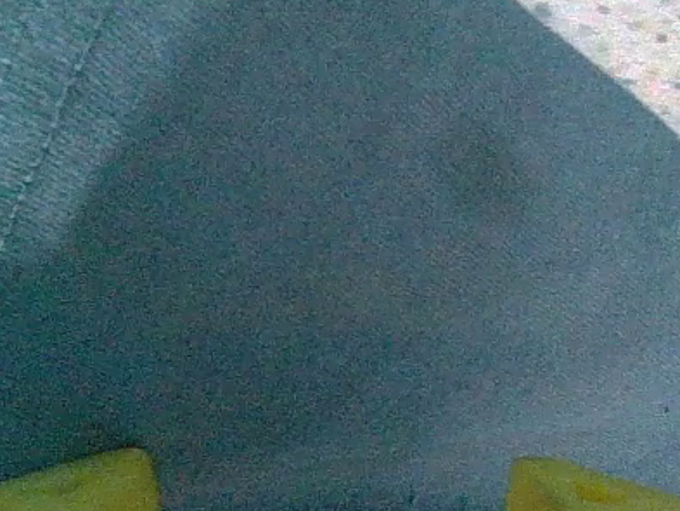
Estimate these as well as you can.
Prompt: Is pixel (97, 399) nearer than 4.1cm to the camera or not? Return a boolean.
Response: False

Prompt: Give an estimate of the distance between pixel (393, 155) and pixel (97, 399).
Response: They're about 5.6cm apart.

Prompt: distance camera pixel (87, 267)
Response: The camera is 8.8cm from pixel (87, 267).

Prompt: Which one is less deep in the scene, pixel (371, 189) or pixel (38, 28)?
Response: Pixel (38, 28), it seems.

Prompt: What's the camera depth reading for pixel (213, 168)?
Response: 9.3cm, roughly.

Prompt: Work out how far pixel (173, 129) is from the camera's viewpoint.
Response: Pixel (173, 129) sits about 9.0cm away.

